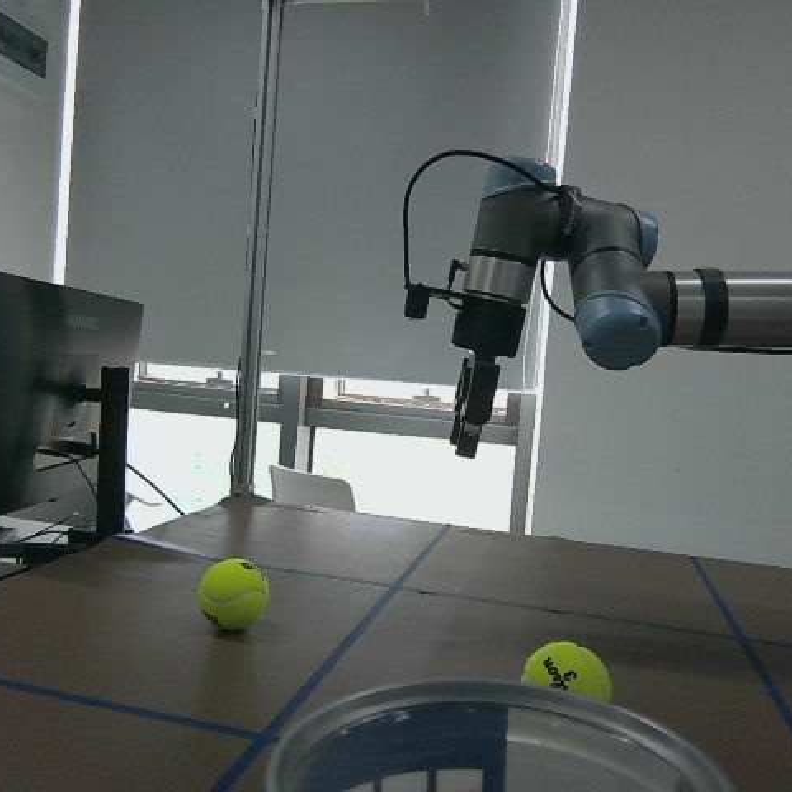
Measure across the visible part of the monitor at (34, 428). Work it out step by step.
Actual size ≈ 31.5 cm
Edge pixels: (27, 507), (47, 282)
Size in pixels = √((47 − 27)² + (507 − 282)²) = 226 px
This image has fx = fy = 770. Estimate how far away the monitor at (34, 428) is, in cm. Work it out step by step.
Depth = focal length × actual size / size in pixels = 770 × 31.5 / 226 = 107.3 cm
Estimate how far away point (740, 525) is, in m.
2.467
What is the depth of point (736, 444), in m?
2.460
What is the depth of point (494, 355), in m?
0.818
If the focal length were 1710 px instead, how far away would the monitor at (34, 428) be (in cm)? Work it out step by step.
Depth = focal length × actual size / size in pixels = 1710 × 31.5 / 226 = 238.3 cm
